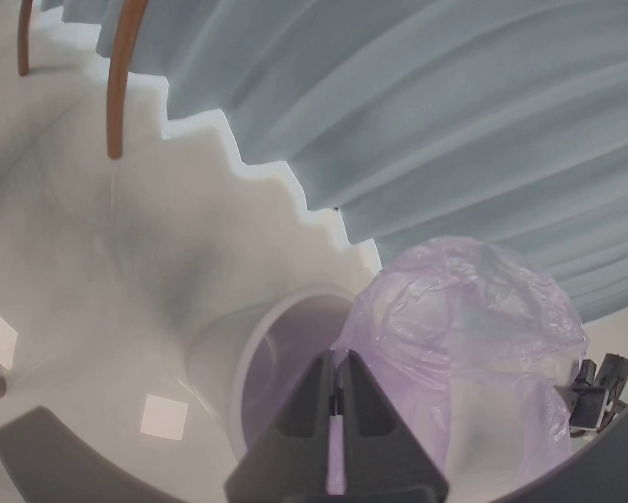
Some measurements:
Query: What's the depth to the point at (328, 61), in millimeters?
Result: In this image, the depth of the point at (328, 61) is roughly 266 mm.
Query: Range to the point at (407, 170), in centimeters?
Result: Looking through the camera, the point at (407, 170) is about 46.1 cm away.
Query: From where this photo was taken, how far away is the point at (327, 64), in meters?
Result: The z-distance from the camera to the point at (327, 64) is 0.269 m.
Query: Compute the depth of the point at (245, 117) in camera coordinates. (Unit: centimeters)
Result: The range from the camera to the point at (245, 117) is 38.9 cm.
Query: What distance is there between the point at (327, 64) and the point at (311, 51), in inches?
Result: Between the point at (327, 64) and the point at (311, 51), the distance is 1.6 in.
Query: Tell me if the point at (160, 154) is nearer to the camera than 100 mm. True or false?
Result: False
